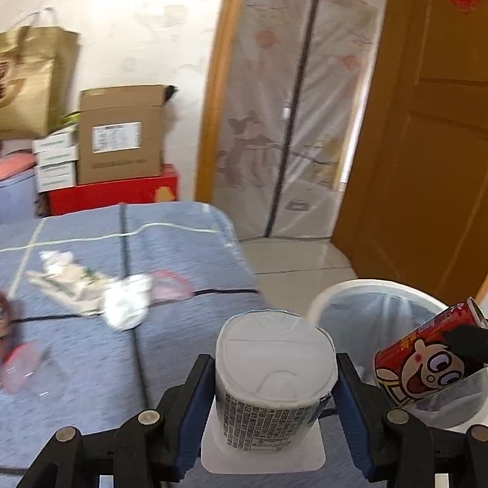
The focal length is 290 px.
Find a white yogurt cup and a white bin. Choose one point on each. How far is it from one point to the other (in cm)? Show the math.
White yogurt cup: pixel (276, 375), depth ≈ 10.1 cm
White bin: pixel (366, 315), depth ≈ 39.3 cm
Difference in the image plane ≈ 12.8 cm
Depth difference = 39.3 - 10.1 = 29.2 cm
Distance = sqrt(difference in the image plane^2 + depth difference^2) = sqrt(12.8^2 + 29.2^2) = 31.9 cm
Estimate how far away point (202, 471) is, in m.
0.157
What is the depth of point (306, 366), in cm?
10.5
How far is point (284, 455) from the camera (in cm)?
12.8
